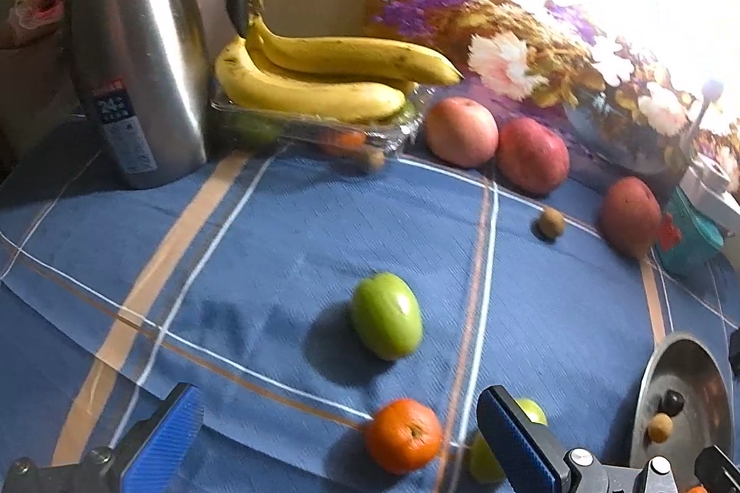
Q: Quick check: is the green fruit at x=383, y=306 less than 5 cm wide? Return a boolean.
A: True
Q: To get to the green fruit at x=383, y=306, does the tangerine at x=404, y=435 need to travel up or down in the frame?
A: Up.
